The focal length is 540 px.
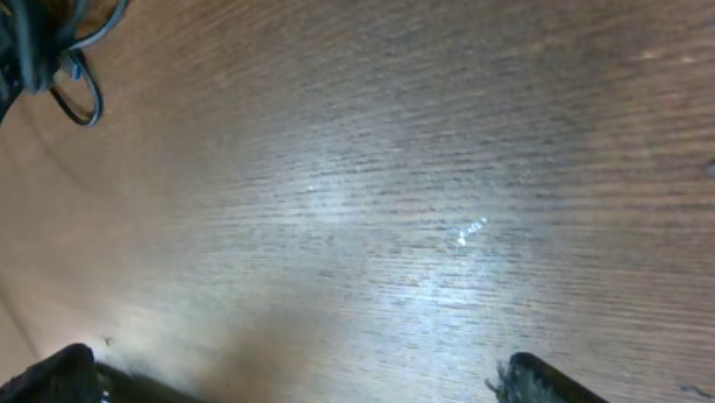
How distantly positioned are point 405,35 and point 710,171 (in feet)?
0.226

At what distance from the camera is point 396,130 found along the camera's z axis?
5.76 inches

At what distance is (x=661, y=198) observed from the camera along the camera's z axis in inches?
4.49

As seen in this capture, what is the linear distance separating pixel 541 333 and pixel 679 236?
0.049 m

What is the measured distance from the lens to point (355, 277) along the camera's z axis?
19.1cm

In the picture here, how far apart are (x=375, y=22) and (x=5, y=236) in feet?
1.895

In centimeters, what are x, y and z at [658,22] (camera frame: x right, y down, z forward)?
(5.3, -3.2, 9.8)

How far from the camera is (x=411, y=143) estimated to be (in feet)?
0.477

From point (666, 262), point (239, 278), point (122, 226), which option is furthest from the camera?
point (122, 226)

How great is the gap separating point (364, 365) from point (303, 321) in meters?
0.032

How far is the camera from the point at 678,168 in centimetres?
10.9

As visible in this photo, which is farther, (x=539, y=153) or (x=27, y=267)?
(x=27, y=267)

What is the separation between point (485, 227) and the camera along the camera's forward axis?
14.5 cm

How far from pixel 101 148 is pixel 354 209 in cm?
17.4

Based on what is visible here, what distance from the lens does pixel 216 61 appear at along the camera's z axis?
0.179 metres

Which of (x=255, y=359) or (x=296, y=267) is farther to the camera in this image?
(x=255, y=359)

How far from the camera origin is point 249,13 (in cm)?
15.8

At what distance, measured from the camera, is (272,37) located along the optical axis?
0.157 m

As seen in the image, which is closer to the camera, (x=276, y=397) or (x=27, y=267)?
(x=276, y=397)

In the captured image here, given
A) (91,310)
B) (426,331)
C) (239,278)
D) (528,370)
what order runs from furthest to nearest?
1. (91,310)
2. (239,278)
3. (426,331)
4. (528,370)

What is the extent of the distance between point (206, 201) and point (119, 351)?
307 mm

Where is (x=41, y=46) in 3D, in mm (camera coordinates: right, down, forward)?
(-144, -70, 226)

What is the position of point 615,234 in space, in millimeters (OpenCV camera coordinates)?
(57, 7, 124)
